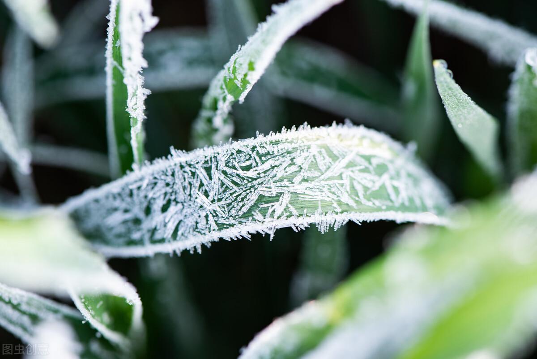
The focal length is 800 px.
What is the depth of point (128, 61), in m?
0.11
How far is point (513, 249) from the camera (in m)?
0.08
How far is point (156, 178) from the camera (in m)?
0.11
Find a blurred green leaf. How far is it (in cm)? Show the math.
Location: (469, 121)
Endpoints: (434, 61), (501, 176)
Apparent span = √((501 - 434)² + (176 - 61)²) = 133 px
True span ≈ 2.0 cm
Depth = focal length · true span / apparent span = 800 · 2.0 / 133 = 12.0 cm
